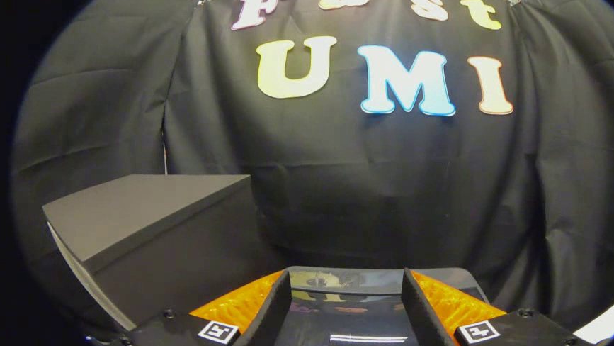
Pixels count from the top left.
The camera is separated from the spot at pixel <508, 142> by 24.3in.
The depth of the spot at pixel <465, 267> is 29.0in.
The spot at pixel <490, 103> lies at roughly 24.8in from the camera.
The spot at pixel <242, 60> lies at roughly 34.1in from the camera.
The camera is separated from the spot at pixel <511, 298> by 22.7in.
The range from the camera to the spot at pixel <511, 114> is 23.9in.
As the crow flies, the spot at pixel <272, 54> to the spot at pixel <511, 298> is 64.7in.
